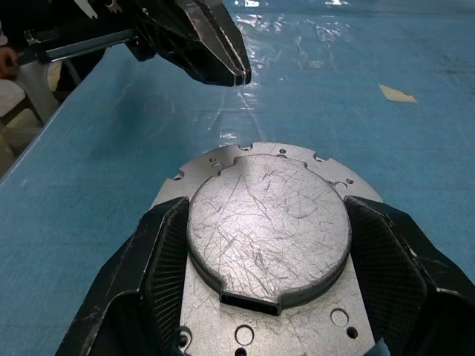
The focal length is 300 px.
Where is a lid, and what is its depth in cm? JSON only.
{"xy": [253, 245], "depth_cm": 8.4}
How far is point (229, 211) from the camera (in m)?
0.09
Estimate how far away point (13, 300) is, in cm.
13.1
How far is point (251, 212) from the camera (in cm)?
9.2
